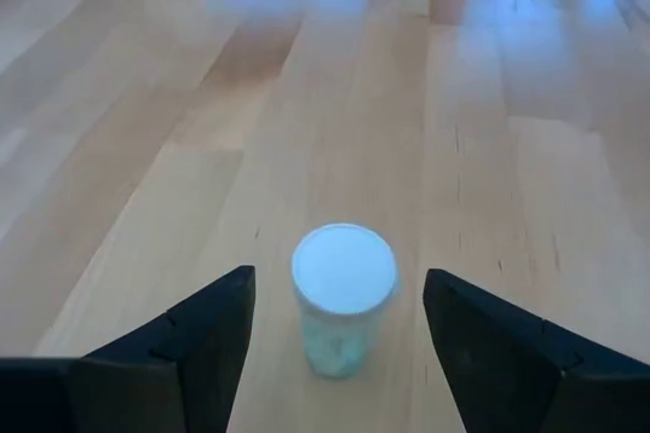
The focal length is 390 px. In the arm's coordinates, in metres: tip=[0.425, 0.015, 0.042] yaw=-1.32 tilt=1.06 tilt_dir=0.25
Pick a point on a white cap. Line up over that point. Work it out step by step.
White cap: at (344, 267)
Spot straight below the gripper: (342, 287)
Gap right in the picture ≈ 0.000 m
Gap up in the picture ≈ -0.001 m
Picture right, in the arm's axes = (cos(yaw), sin(yaw)) = (cos(-1.32), sin(-1.32)) = (0.248, -0.969)
Picture up, in the arm's axes = (-sin(yaw), cos(yaw)) = (0.969, 0.248)
Move = gap right · picture right + gap up · picture up = 0.000 · (0.248, -0.969) + (-0.001) · (0.969, 0.248) = (-0.001, 0.000) m
Goal = tip + move = (0.425, 0.015) + (-0.001, 0.000) = (0.424, 0.015) m
Distance to move = √((-0.001)² + 0.000²) = 0.001 m
Lined up already (within 0.02 m)? 0.001 < 0.02, so yes
